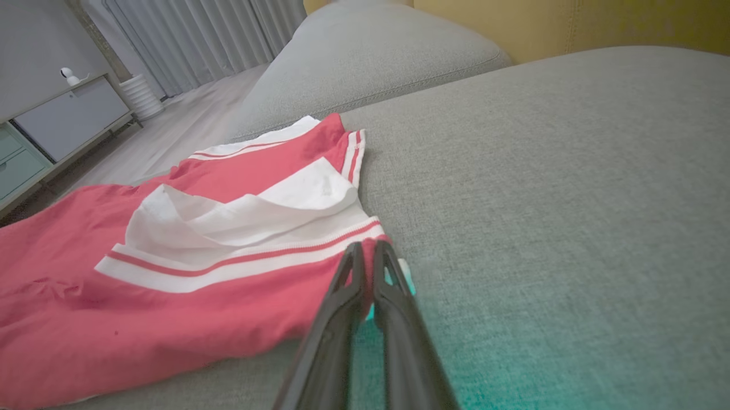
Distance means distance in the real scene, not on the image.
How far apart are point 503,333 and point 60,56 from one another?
361.7 centimetres

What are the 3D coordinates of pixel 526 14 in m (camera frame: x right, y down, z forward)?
(0.258, -0.344, 0.438)

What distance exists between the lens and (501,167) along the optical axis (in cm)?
16.5

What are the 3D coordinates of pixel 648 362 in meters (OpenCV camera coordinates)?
(0.091, 0.044, 0.086)

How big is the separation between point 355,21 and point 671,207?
1049mm

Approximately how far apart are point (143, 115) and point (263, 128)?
309.6 centimetres

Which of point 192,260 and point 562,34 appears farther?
point 562,34

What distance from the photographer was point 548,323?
10.2cm

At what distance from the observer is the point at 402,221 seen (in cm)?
15.3

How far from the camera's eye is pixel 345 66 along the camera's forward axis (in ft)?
1.738

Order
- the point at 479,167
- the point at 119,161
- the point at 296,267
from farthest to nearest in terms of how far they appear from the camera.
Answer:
the point at 119,161
the point at 479,167
the point at 296,267

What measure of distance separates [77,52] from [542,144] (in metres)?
3.716

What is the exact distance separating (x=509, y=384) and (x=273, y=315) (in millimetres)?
88

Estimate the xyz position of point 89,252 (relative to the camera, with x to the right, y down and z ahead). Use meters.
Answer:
(-0.189, 0.017, 0.187)

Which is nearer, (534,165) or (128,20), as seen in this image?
(534,165)

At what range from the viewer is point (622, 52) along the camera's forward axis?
0.272 meters

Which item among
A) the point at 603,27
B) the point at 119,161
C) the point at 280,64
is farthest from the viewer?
the point at 119,161

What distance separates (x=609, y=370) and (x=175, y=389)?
6.48 inches

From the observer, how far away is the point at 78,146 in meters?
1.898

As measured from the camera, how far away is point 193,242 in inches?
6.02

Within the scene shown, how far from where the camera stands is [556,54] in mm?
420

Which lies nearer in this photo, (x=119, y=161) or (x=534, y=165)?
(x=534, y=165)

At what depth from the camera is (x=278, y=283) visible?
0.125 m
